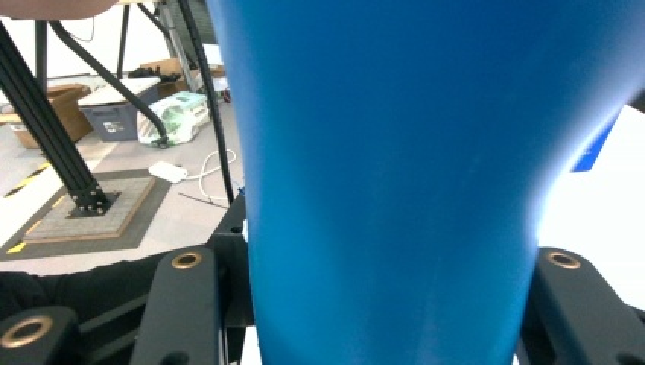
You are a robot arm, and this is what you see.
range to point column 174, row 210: 5.0 ft.
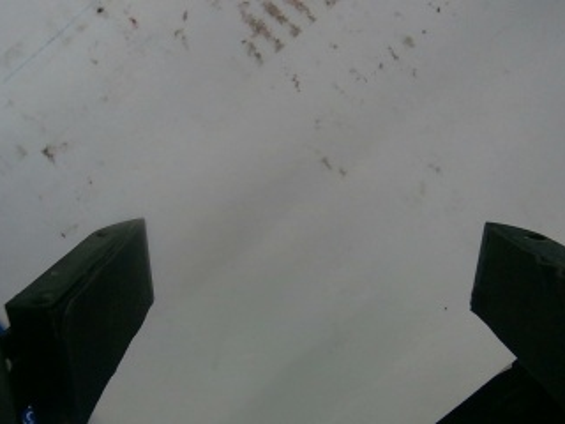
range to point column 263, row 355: 0.7 ft.
